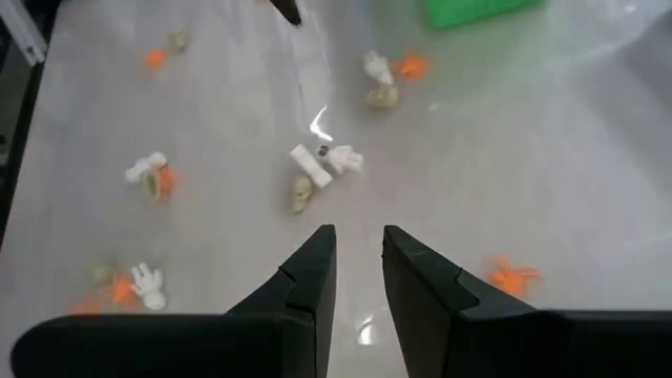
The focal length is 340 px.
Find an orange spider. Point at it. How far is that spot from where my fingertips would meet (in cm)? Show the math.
Where the fingertips would meet: at (367, 245), depth ~ 10.9 cm
Orange spider: at (414, 66), depth ~ 26.2 cm
Forward = object depth - fingertip depth = 26.2 - 10.9 = 15.3 cm
Right of the fingertips ~ 5.1 cm
Down from the fingertips ~ -11.1 cm
Total distance = sqrt(forward**2 + right**2 + down**2) = sqrt(15.3**2 + 5.1**2 + (-11.1)**2) = 19.6 cm
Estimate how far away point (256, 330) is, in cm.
3.5
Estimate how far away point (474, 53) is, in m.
0.255
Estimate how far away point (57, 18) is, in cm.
45.3
